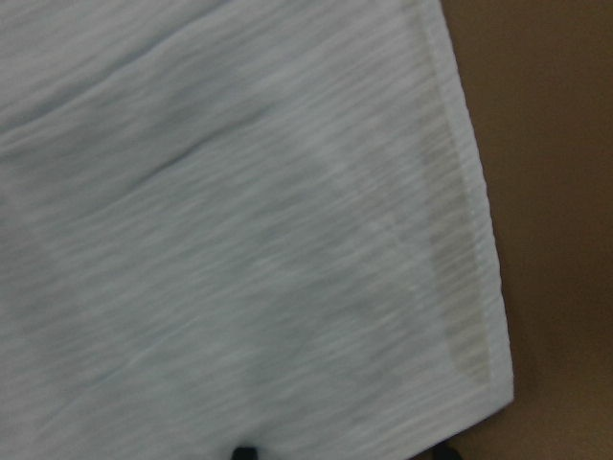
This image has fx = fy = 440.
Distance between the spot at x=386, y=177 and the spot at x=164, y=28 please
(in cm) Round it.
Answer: Looks like 9 centimetres.
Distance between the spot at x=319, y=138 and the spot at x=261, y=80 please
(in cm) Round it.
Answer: Looks like 3 centimetres.
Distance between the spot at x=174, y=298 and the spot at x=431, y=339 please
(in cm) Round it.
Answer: Looks like 8 centimetres.
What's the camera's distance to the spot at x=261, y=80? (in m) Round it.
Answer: Approximately 0.14 metres.
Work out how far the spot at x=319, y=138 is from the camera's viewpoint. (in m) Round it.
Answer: Estimated at 0.14 metres.
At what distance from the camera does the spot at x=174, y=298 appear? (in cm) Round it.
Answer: Roughly 14 centimetres.
